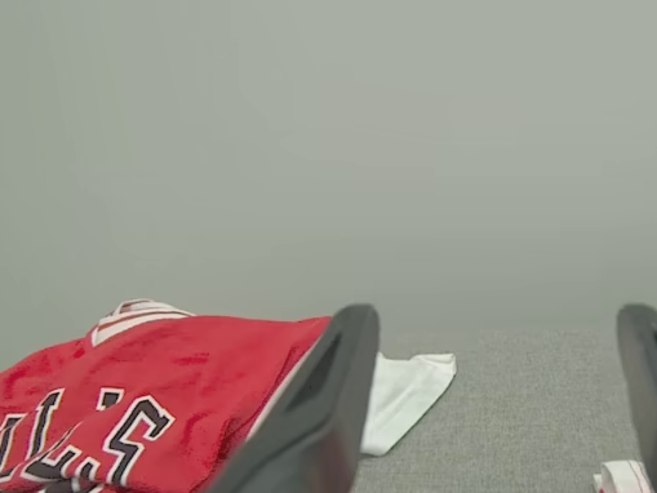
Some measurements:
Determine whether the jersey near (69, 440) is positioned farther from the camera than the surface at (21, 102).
No.
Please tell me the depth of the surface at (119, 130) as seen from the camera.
0.797 m.
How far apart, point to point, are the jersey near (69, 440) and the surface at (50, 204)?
0.570 m.
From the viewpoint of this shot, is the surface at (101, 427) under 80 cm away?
Yes.
